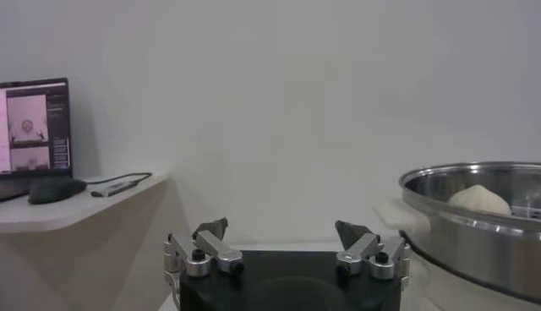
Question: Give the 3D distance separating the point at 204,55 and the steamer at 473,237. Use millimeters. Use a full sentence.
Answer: The segment joining the point at 204,55 and the steamer at 473,237 has a length of 634mm.

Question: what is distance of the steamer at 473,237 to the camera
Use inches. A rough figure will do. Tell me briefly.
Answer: The steamer at 473,237 appears at a camera distance of 10in.

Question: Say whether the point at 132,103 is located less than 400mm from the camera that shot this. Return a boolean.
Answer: False

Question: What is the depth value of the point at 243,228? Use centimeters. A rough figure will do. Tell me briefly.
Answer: The point at 243,228 lies at roughly 73cm from the camera.

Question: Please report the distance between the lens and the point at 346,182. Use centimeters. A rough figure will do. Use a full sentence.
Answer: From where the picture was taken, the point at 346,182 is about 68cm away.

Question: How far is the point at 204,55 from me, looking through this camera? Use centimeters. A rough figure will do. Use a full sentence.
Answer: From the viewpoint of this photo, the point at 204,55 is 68cm away.

